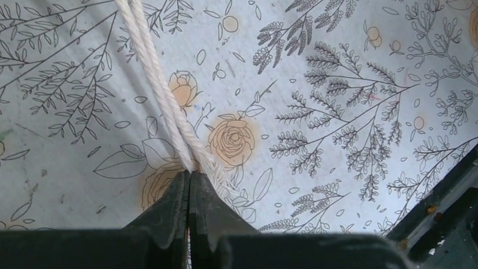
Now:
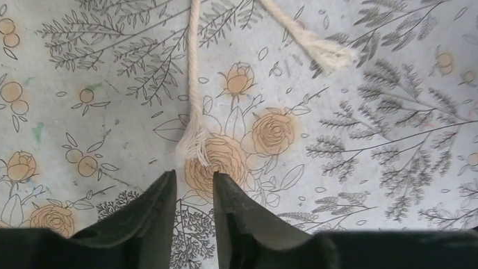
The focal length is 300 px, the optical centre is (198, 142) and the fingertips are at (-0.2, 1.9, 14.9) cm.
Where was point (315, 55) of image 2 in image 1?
[256, 48]
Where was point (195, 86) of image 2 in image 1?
[133, 108]
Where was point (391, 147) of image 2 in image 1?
[349, 128]
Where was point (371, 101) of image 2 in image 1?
[320, 86]
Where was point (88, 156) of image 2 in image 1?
[14, 224]
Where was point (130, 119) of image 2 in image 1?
[60, 165]
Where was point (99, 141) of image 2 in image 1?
[25, 202]
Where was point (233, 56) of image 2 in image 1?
[168, 66]
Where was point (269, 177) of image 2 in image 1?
[239, 191]
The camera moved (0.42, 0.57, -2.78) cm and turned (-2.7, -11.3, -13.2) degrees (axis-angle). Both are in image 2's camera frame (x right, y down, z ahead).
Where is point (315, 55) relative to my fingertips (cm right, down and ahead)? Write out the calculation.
In image 1: (256, 48)
Lens distortion: small
Without the rotation = (256, 48) rotated by (2.7, 11.3, 13.2) degrees = (346, 50)
Shift in x = 346 − 315 = 31 px
Pixels from centre = 346 − 198 = 148 px
Depth = (focal length × move right − pixels from centre × move ahead) ÷ shift = (300 × 0.42 − 148 × (-2.78)) ÷ 31 = (126 − (-411.44)) ÷ 31 = 537.44 ÷ 31 = 17.3 cm
Right of the camera = (x − centre x) × depth ÷ focal length = (315 − 198) × 17.3 ÷ 300 = 6.7 cm
Down from the camera = (y − centre y) × depth ÷ focal length = (55 − 142) × 17.3 ÷ 300 = -5.0 cm
Offset = (right, down, depth) − fingertips = (6.7, -5.0, 17.3) − (-0.2, 1.9, 14.9) = (6.9, -6.9, 2.4) cm
Is that point where the fingertips would close? no
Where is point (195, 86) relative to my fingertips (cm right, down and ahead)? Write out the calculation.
In image 1: (133, 108)
Lens distortion: small
Without the rotation = (133, 108) rotated by (2.7, 11.3, 13.2) degrees = (203, 87)
Shift in x = 203 − 195 = 8 px, too small to triangulate
Estimated depth ≈ 17.9 cm
Right of the camera = (x − centre x) × depth ÷ focal length = (195 − 198) × 17.9 ÷ 300 = -0.2 cm
Down from the camera = (y − centre y) × depth ÷ focal length = (86 − 142) × 17.9 ÷ 300 = -3.3 cm
Offset = (right, down, depth) − fingertips = (-0.2, -3.3, 17.9) − (-0.2, 1.9, 14.9) = (0.0, -5.2, 3.0) cm
Is that point where the fingertips would close? no
